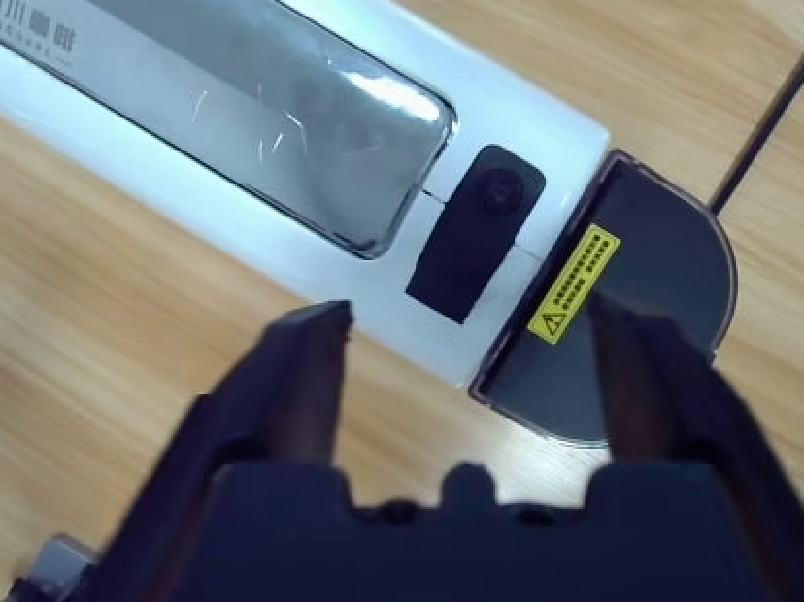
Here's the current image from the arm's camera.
Q: 1 centimeter of clearance, enough for the black button?
A: no
Q: What's the camera depth reading for the machine? Round it.
A: roughly 16 centimeters
Q: Report the point-to-point distance between the black button @ (482,222) and the machine @ (222,98). Round it.
A: roughly 8 centimeters
